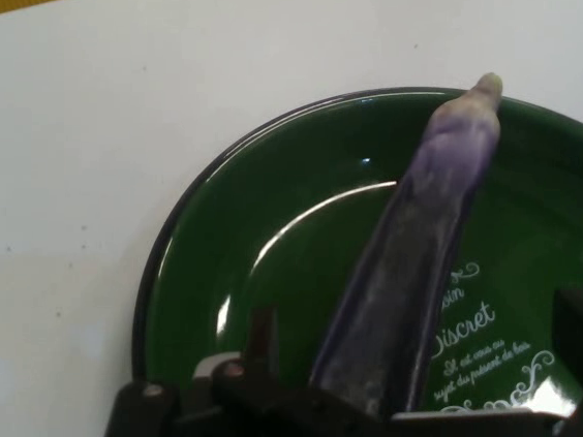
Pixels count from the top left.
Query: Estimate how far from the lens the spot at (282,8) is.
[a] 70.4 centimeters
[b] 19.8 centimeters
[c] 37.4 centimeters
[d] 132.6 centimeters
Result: c
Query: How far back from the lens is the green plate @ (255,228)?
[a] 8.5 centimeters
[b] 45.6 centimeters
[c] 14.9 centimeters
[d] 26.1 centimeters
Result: d
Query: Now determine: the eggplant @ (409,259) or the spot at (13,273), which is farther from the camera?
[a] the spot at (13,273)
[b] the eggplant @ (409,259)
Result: a
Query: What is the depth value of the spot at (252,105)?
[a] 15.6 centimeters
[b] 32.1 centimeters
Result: b
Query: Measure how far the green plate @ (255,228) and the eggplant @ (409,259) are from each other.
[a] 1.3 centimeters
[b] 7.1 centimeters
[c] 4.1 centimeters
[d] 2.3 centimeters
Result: b
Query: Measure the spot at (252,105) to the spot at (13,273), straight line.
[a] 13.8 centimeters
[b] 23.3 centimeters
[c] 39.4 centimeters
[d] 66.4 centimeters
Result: a
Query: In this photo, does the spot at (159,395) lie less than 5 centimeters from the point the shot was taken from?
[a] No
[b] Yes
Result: a
